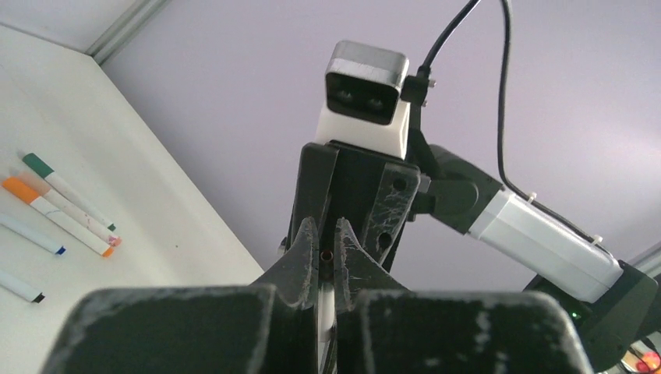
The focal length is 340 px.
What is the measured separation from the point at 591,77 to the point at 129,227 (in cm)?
83.9

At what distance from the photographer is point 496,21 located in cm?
64.3

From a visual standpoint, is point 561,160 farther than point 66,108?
Yes

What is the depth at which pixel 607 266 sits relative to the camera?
1.102 feet

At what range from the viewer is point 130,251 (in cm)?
41.7

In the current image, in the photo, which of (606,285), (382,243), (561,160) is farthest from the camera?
(561,160)

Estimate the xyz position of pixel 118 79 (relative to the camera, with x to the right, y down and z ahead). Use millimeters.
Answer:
(-454, -232, 704)

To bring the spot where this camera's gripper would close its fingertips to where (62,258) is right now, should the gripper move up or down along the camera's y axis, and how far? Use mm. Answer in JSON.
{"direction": "down", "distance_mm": 53}

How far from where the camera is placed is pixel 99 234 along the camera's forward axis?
38.6cm

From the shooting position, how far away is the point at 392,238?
7.48 inches

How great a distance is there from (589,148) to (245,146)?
0.692 metres

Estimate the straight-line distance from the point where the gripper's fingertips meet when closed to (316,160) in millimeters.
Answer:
56

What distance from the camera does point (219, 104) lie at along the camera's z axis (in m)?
0.700

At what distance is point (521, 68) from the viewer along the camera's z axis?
65.0 centimetres

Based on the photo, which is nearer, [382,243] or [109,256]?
[382,243]

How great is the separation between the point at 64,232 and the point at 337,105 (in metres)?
0.347

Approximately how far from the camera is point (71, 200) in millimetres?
388

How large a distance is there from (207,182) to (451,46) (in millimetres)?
573

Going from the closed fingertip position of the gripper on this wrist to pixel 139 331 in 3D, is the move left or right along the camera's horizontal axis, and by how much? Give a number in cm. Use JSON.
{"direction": "left", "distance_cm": 1.7}

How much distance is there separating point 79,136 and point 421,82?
506 mm

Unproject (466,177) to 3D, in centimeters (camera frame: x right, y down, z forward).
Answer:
(11.5, -0.9, 28.7)

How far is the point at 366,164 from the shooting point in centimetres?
19.5

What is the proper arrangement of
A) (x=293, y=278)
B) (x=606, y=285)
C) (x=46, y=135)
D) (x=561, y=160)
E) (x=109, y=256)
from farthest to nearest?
(x=561, y=160) → (x=46, y=135) → (x=109, y=256) → (x=606, y=285) → (x=293, y=278)

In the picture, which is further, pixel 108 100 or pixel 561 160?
pixel 561 160

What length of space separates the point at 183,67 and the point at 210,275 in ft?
1.458

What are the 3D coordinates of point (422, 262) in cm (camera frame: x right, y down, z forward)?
(18.9, 15.6, 70.4)

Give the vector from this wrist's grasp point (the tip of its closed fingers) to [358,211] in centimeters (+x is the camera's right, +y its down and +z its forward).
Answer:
(1.7, -0.4, 4.8)
